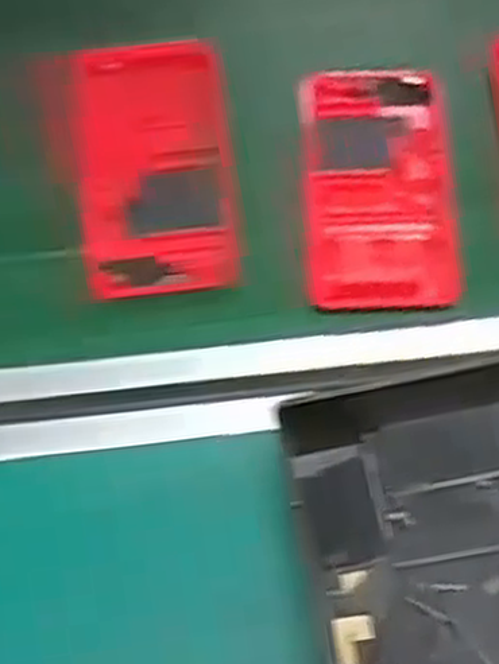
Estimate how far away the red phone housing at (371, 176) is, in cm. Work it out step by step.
Edge pixels: (374, 69), (386, 309)
True size ~ 10.3 cm
Size in the image = sqrt((386 - 374)**2 + (309 - 69)**2) = 240 px
Focal length ~ 1070 px
Depth = focal length * true size / size in the image = 1070 * 10.3 / 240 = 45.9 cm
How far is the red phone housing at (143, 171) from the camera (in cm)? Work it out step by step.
Edge pixels: (142, 45), (166, 295)
True size ~ 10.8 cm
Size in the image = sqrt((166 - 142)**2 + (295 - 45)**2) = 251 px
Depth = focal length * true size / size in the image = 1070 * 10.8 / 251 = 46.0 cm
